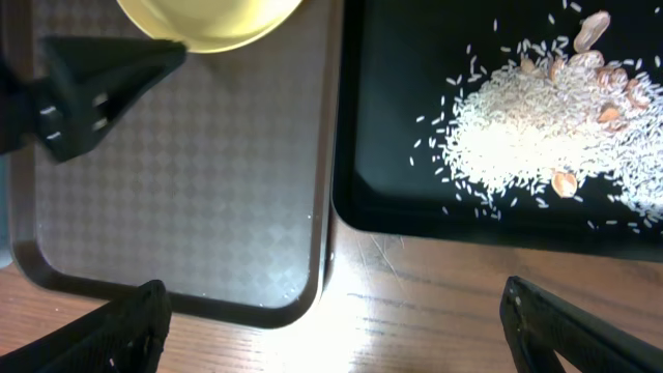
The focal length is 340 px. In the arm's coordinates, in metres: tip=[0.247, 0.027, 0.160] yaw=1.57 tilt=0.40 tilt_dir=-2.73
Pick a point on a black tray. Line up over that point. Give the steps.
Black tray: pixel (383, 197)
Spot straight below the gripper: (363, 221)
Offset right in the image ≈ 0.014 m
Offset up in the image ≈ 0.015 m
Image right, in the arm's axes = (cos(yaw), sin(yaw)) = (cos(1.57), sin(1.57)) = (0.001, 1.000)
Image up, in the arm's axes = (-sin(yaw), cos(yaw)) = (-1.000, 0.001)
Move = offset right × image right + offset up × image up = 0.014 × (0.001, 1.000) + 0.015 × (-1.000, 0.001) = (-0.015, 0.014) m
New position = tip + move = (0.247, 0.027) + (-0.015, 0.014) = (0.232, 0.041) m
Length of the move = √((-0.015)² + 0.014²) = 0.021 m
Lined up to begin with (within 0.02 m)? 0.021 ≥ 0.02, so no
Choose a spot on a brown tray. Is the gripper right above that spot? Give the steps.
Brown tray: pixel (177, 208)
Spot straight below the gripper: (363, 221)
Offset right in the image ≈ -0.164 m
Offset up in the image ≈ 0.000 m
Image right, in the arm's axes = (cos(yaw), sin(yaw)) = (cos(1.57), sin(1.57)) = (0.001, 1.000)
Image up, in the arm's axes = (-sin(yaw), cos(yaw)) = (-1.000, 0.001)
Move = offset right × image right + offset up × image up = -0.164 × (0.001, 1.000) + 0.000 × (-1.000, 0.001) = (0.000, -0.164) m
New position = tip + move = (0.247, 0.027) + (0.000, -0.164) = (0.247, -0.137) m
Length of the move = √(0.000² + (-0.164)²) = 0.164 m
Lined up (within 0.02 m)? 0.164 ≥ 0.02, so no
